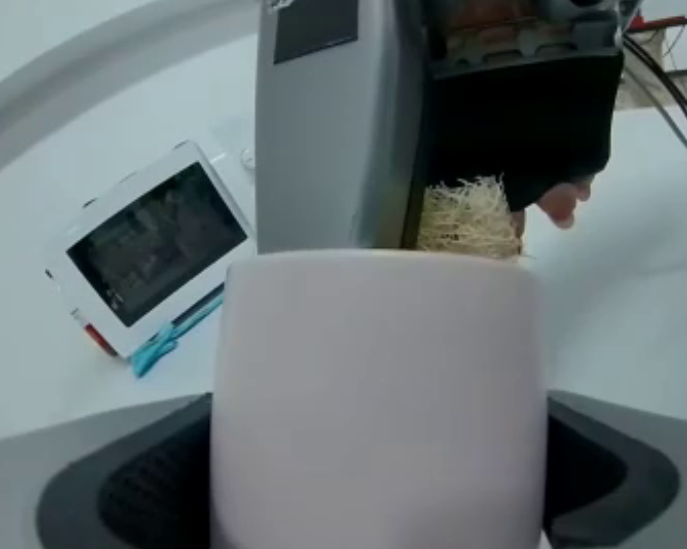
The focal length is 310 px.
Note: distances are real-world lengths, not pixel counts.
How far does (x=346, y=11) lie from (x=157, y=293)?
550mm

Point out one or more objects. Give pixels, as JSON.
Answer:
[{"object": "white cup", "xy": [379, 459]}]

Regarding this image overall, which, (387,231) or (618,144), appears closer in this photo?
(387,231)

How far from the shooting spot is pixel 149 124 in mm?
791

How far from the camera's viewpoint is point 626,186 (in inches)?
8.73

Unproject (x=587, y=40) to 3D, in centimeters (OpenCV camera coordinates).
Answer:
(7.4, -7.1, 6.3)

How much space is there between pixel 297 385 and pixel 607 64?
0.422 ft

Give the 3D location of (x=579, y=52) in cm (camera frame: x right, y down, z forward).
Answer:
(7.3, -6.8, 6.6)

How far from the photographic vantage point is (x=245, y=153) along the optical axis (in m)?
0.502

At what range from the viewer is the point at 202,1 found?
28.27 inches

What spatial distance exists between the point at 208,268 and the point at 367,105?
0.534 m

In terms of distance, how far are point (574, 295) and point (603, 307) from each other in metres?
0.023

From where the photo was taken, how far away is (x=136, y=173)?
43.6 centimetres

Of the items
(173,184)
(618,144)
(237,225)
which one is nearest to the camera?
(618,144)

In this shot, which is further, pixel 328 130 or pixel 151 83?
pixel 151 83

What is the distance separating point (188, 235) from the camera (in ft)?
1.632

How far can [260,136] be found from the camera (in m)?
0.054

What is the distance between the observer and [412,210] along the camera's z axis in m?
0.059
